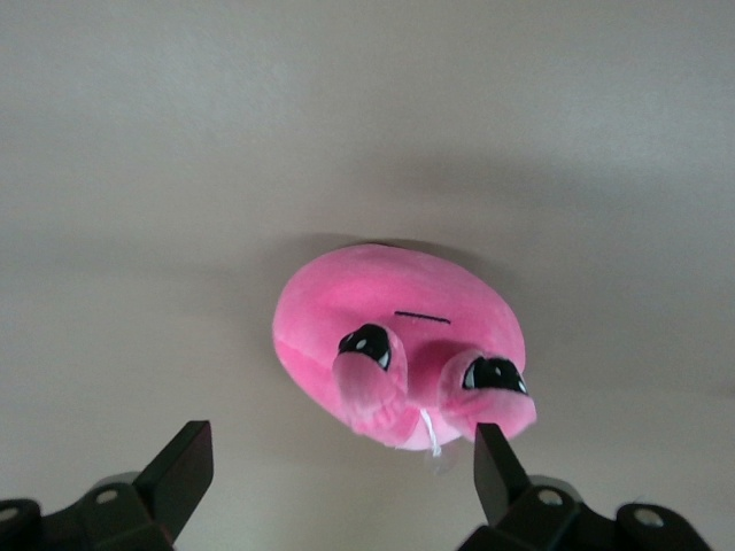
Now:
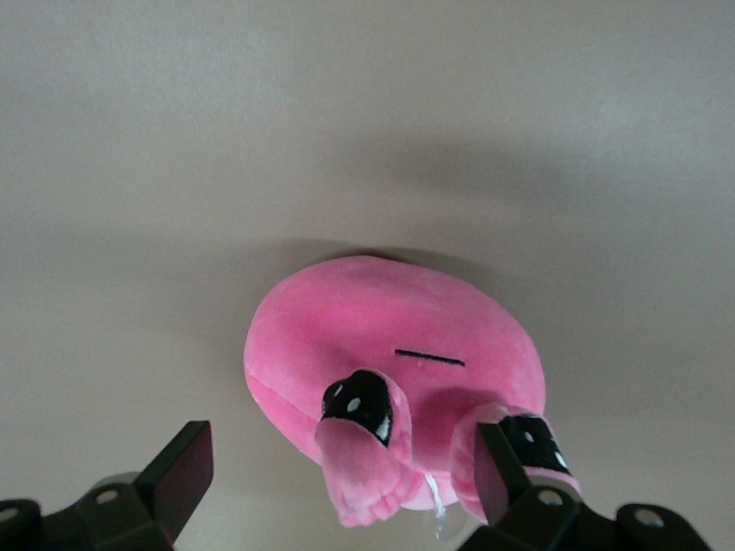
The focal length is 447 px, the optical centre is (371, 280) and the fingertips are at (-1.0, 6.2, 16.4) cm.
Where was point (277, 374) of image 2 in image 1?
[301, 337]
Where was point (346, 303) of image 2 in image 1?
[355, 277]
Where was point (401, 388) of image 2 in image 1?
[398, 337]
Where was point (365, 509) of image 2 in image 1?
[370, 414]
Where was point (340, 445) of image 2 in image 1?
[351, 369]
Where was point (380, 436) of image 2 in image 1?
[381, 364]
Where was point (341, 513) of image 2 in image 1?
[353, 420]
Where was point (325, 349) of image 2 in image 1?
[339, 313]
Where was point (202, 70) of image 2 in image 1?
[235, 96]
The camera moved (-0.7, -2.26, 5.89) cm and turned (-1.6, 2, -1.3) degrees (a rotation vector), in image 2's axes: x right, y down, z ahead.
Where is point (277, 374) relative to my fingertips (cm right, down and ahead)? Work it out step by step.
Match in image 1: (301, 337)
Lens distortion: small
With the camera's turn undone = (301, 337) rotated by (1.6, -2, 1.3) degrees = (284, 323)
Parallax in y = 323 - 374 = -51 px
Pixels from centre = 323 - 280 = 43 px
Depth = (focal length * move down - pixels from centre * move ahead) / parallax = (447 * (-2.26) - 43 * 5.89) / (-51) = (-1010.22 - 253.27) / (-51) = -1263.49 / (-51) = 24.8 cm
Right of the camera = (x - centre x) * depth / focal length = (277 - 371) * 24.8 / 447 = -5.2 cm
Down from the camera = (y - centre y) * depth / focal length = (374 - 280) * 24.8 / 447 = 5.2 cm
Offset = (right, down, depth) - fingertips = (-5.2, 5.2, 24.8) - (-1.0, 6.2, 16.4) = (-4.2, -1.0, 8.4) cm
Between the fingers? no
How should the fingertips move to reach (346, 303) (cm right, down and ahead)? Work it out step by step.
Match in image 1: (355, 277)
Lens distortion: small
With the camera's turn undone = (355, 277) rotated by (1.6, -2, 1.3) degrees = (340, 264)
Parallax in y = 264 - 303 = -39 px
Pixels from centre = 264 - 280 = -16 px
Depth = (focal length * move down - pixels from centre * move ahead) / parallax = (447 * (-2.26) - (-16) * 5.89) / (-39) = (-1010.22 - (-94.24)) / (-39) = -915.98 / (-39) = 23.5 cm
Right of the camera = (x - centre x) * depth / focal length = (346 - 371) * 23.5 / 447 = -1.3 cm
Down from the camera = (y - centre y) * depth / focal length = (303 - 280) * 23.5 / 447 = 1.2 cm
Offset = (right, down, depth) - fingertips = (-1.3, 1.2, 23.5) - (-1.0, 6.2, 16.4) = (-0.3, -5.0, 7.1) cm
Between the fingers? no
